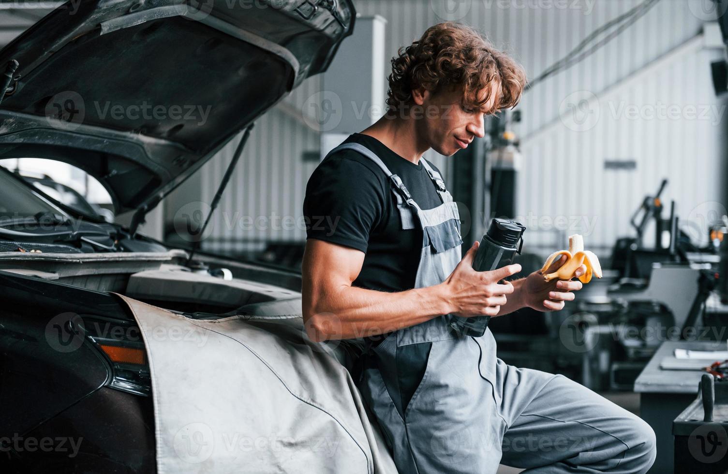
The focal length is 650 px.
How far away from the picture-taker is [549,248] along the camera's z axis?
9.34 meters

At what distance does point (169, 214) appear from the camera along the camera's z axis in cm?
1052

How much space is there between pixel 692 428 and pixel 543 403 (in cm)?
38

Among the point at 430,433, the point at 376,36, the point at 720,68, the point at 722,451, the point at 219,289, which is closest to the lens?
the point at 430,433

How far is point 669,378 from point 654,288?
186cm

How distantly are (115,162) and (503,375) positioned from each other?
146 cm

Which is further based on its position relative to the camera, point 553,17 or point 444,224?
point 553,17

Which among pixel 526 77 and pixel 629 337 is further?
pixel 629 337

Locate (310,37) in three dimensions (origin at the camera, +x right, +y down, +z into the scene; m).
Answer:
(-0.15, -0.56, 1.83)

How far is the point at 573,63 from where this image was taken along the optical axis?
946 centimetres

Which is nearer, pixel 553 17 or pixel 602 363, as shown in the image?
pixel 602 363

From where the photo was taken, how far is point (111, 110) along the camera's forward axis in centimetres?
186

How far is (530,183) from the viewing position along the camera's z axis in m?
9.55

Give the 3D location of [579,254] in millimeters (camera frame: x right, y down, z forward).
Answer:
(490, 40, 1484)

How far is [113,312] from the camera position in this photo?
1278 mm

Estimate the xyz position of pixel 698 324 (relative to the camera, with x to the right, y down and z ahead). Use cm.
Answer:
(166, 44, 325)

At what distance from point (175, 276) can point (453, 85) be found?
1077 millimetres

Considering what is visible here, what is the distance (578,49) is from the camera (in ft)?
30.7

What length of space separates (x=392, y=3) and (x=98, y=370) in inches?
380

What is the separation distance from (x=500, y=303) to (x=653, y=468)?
1.23 m

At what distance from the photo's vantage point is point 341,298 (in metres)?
1.25

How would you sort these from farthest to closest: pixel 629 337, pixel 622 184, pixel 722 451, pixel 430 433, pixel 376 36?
pixel 622 184, pixel 629 337, pixel 376 36, pixel 722 451, pixel 430 433

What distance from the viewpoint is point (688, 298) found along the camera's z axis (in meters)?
3.72
